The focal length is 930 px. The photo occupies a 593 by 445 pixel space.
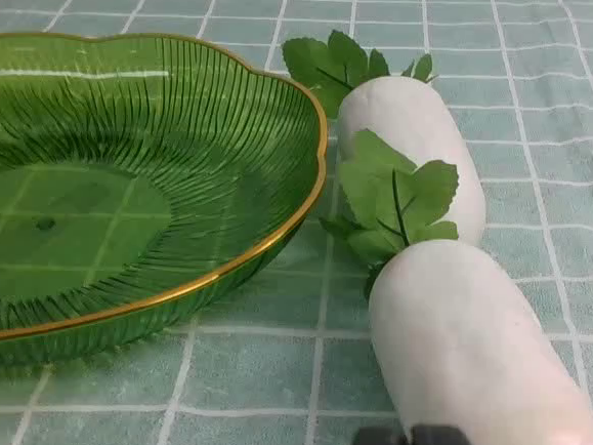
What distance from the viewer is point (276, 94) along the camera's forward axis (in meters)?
0.446

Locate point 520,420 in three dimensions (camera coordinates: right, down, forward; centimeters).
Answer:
(6.0, 5.3, 24.4)

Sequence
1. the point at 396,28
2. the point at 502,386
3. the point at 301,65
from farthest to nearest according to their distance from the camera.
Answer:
the point at 396,28 > the point at 301,65 > the point at 502,386

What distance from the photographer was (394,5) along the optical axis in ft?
2.122

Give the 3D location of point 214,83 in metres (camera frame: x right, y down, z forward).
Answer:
(-0.041, -0.069, 0.473)

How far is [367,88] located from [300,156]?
1.63 inches

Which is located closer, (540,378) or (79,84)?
(540,378)

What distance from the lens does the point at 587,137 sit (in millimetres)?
478

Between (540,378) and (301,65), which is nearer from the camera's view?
(540,378)

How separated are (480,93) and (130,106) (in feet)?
0.635

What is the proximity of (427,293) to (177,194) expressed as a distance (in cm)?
18.2

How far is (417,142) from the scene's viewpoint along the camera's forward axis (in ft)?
1.207

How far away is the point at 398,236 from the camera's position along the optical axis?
1.103ft

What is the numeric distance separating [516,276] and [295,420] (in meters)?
0.122

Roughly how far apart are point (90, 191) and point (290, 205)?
11.1cm

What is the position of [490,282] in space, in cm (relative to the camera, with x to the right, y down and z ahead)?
(6.2, 1.9, 29.4)

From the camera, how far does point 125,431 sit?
314 millimetres

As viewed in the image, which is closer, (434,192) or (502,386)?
(502,386)

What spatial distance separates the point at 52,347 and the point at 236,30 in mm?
349

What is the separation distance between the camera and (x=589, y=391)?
1.055 feet

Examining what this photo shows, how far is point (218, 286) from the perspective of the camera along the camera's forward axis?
1.095 ft

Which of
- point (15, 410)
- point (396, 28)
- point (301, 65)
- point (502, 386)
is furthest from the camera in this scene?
point (396, 28)

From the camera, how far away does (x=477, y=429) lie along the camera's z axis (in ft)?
0.809
